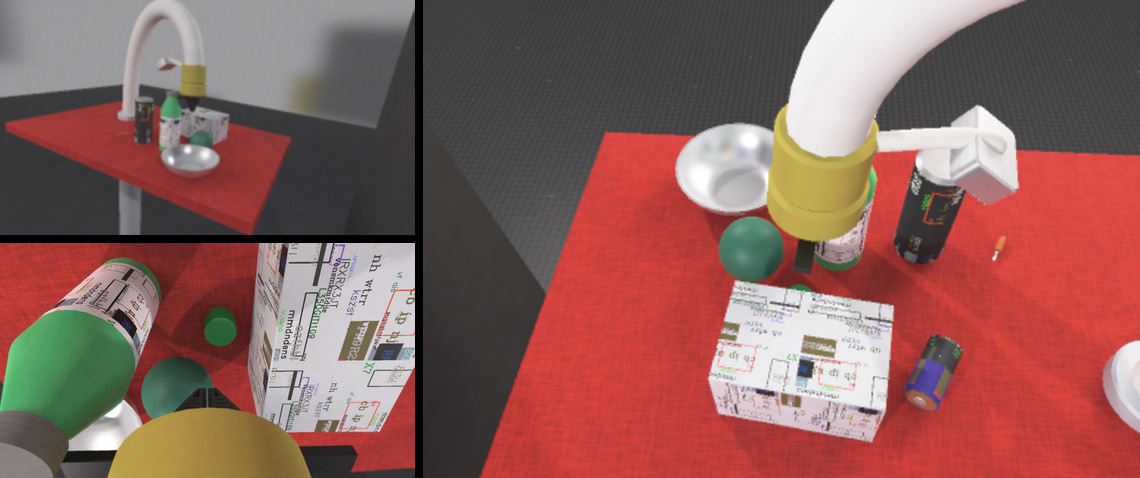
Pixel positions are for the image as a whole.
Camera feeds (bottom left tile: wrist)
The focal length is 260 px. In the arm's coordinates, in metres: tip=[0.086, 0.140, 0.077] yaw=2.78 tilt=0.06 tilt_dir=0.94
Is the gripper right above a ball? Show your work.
Ball: pixel (172, 384)
Where the gripper would land: (207, 327)
Error right in the picture ≈ -0.029 m
Error up in the picture ≈ -0.034 m
Picture right, in the arm's axes = (cos(yaw), sin(yaw)) = (cos(2.78), sin(2.78)) = (-0.935, 0.354)
Picture up, in the arm's axes = (-sin(yaw), cos(yaw)) = (-0.354, -0.935)
Move = error right × picture right + error up × picture up = -0.029 × (-0.935, 0.354) + (-0.034) × (-0.354, -0.935) = (0.039, 0.022) m
Goal = tip + move = (0.086, 0.140) + (0.039, 0.022) = (0.125, 0.162) m
Distance to move = √(0.039² + 0.022²) = 0.045 m
Lined up (within 0.02 m)? 0.045 ≥ 0.02, so no
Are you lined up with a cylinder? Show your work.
Cylinder: pixel (219, 326)
Where the gripper would land: (207, 327)
Error right in the picture ≈ 0.010 m
Error up in the picture ≈ 0.001 m
Picture right, in the arm's axes = (cos(yaw), sin(yaw)) = (cos(2.78), sin(2.78)) = (-0.935, 0.354)
Picture up, in the arm's axes = (-sin(yaw), cos(yaw)) = (-0.354, -0.935)
Move = error right × picture right + error up × picture up = 0.010 × (-0.935, 0.354) + 0.001 × (-0.354, -0.935) = (-0.010, 0.003) m
Goal = tip + move = (0.086, 0.140) + (-0.010, 0.003) = (0.076, 0.143) m
Distance to move = √((-0.010)² + 0.003²) = 0.010 m
Lined up (within 0.02 m)? 0.010 < 0.02, so yes
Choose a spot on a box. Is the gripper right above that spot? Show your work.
Box: pixel (331, 333)
Where the gripper would land: (207, 327)
Error right in the picture ≈ 0.073 m
Error up in the picture ≈ 0.029 m (measured in the arm's xy plane; from this camera angle, the point appears below the landing spot)
Picture right, in the arm's axes = (cos(yaw), sin(yaw)) = (cos(2.78), sin(2.78)) = (-0.935, 0.354)
Picture up, in the arm's axes = (-sin(yaw), cos(yaw)) = (-0.354, -0.935)
Move = error right × picture right + error up × picture up = 0.073 × (-0.935, 0.354) + 0.029 × (-0.354, -0.935) = (-0.079, -0.001) m
Goal = tip + move = (0.086, 0.140) + (-0.079, -0.001) = (0.007, 0.139) m
Distance to move = √((-0.079)² + (-0.001)²) = 0.079 m
Lined up (within 0.02 m)? 0.079 ≥ 0.02, so no
